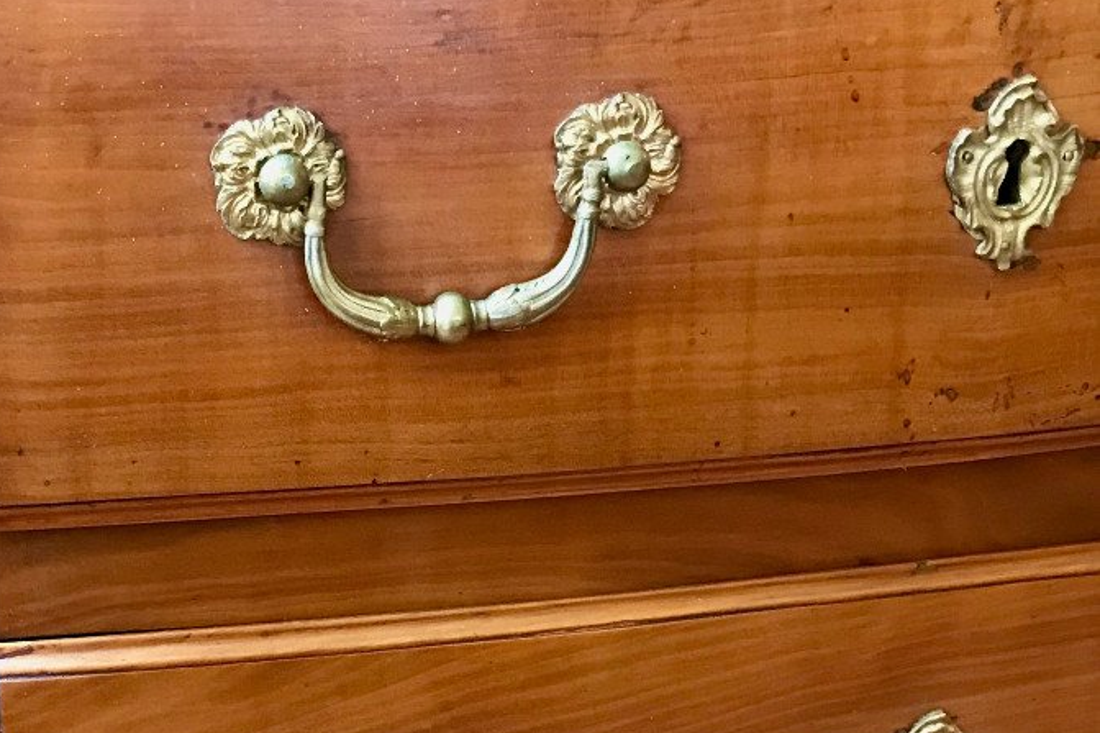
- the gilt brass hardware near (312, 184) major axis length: 151 mm
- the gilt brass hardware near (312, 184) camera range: 825 mm
